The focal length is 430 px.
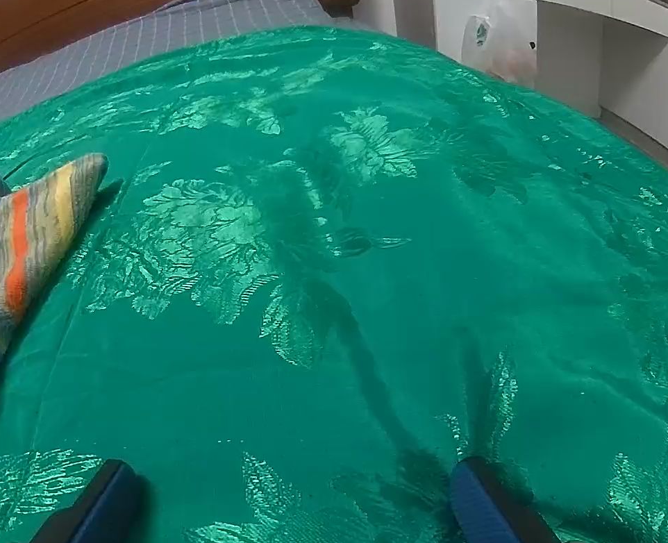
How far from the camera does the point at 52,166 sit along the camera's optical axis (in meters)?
0.315

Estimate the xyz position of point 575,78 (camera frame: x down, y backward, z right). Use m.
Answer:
(-1.087, -1.877, 1.299)

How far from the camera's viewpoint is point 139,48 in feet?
3.390

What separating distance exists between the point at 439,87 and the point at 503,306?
228 mm

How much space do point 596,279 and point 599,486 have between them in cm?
8.0

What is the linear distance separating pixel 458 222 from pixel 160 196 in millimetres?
155

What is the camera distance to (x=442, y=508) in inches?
3.51

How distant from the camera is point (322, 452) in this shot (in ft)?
0.335

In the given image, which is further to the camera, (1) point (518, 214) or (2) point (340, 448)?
(1) point (518, 214)

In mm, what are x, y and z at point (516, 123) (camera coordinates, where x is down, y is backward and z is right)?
(-98, -248, 117)

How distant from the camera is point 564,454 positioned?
9.3 centimetres

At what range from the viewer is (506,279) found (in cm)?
14.5

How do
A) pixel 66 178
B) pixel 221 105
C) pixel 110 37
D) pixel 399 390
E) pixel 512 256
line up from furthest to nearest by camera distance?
1. pixel 110 37
2. pixel 221 105
3. pixel 66 178
4. pixel 512 256
5. pixel 399 390

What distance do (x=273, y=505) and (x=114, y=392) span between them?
0.065 meters

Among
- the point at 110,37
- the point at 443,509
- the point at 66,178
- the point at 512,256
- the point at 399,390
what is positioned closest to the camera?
the point at 443,509

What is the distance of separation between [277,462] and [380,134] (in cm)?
19.2

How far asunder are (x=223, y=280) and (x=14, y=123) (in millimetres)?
803

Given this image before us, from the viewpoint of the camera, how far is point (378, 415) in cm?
11.0

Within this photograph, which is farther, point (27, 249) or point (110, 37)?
point (110, 37)

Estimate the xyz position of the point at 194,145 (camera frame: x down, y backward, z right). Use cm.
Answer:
(-8.9, -27.5, -9.2)

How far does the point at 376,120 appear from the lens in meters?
0.257

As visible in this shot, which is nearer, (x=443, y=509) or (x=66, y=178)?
(x=443, y=509)

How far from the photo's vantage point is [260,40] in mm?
682
